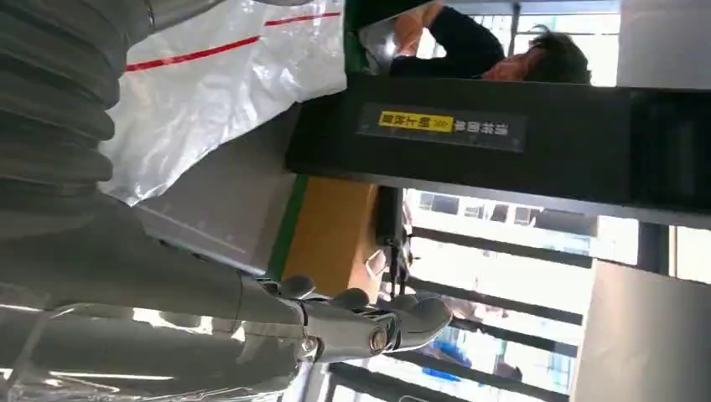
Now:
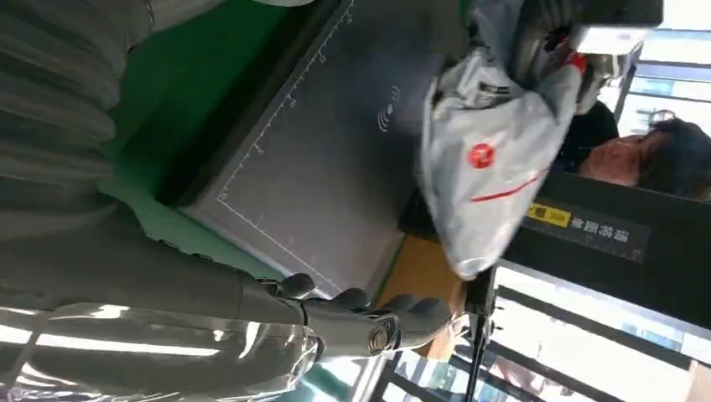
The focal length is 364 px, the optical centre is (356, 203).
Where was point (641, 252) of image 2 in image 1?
[521, 141]
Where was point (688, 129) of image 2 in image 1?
[560, 42]
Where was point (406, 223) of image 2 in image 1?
[298, 160]
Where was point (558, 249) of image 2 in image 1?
[446, 156]
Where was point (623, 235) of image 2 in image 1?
[503, 129]
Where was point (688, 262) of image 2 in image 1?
[561, 141]
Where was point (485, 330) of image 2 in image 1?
[401, 261]
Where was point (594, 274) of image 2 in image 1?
[481, 172]
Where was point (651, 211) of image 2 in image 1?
[525, 100]
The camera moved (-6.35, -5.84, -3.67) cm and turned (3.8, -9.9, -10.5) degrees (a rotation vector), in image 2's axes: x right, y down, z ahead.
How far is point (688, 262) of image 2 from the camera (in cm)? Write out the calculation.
Same point in image 1: (561, 141)
Lens distortion: small
Without the rotation = (561, 141) rotated by (-3.8, 9.9, 10.5) degrees = (659, 208)
Disparity in y = 208 - 262 = -54 px
Pixels from centre = 208 - 203 = 5 px
Depth = (focal length · move down - pixels from centre · move ahead) / disparity = (364 · (-5.84) - 5 · (-3.67)) / (-54) = (-2125.76 - (-18.35)) / (-54) = -2107.41 / (-54) = 39.0 cm
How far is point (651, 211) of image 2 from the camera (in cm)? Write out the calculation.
Same point in image 1: (525, 100)
Lens distortion: small
Without the rotation = (525, 100) rotated by (-3.8, 9.9, 10.5) degrees = (621, 157)
Disparity in y = 157 - 211 = -54 px
Pixels from centre = 157 - 203 = -46 px
Depth = (focal length · move down - pixels from centre · move ahead) / disparity = (364 · (-5.84) - (-46) · (-3.67)) / (-54) = (-2125.76 - 168.82) / (-54) = -2294.58 / (-54) = 42.5 cm
